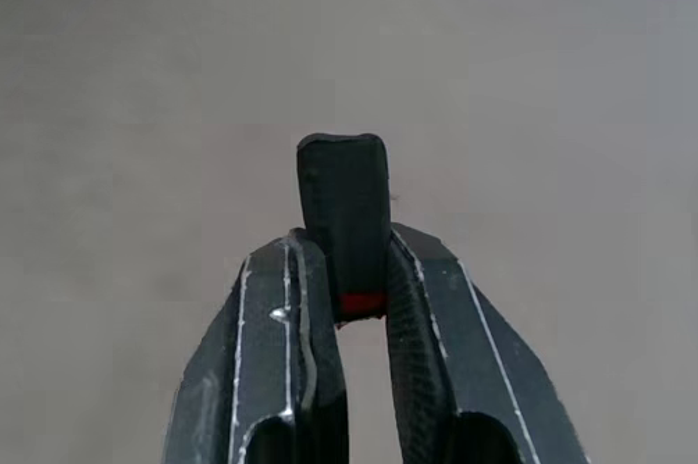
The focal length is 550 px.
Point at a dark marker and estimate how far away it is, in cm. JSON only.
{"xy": [344, 210], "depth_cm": 9.3}
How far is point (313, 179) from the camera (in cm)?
9.3
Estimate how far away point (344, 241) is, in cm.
9.2
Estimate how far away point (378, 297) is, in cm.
8.9
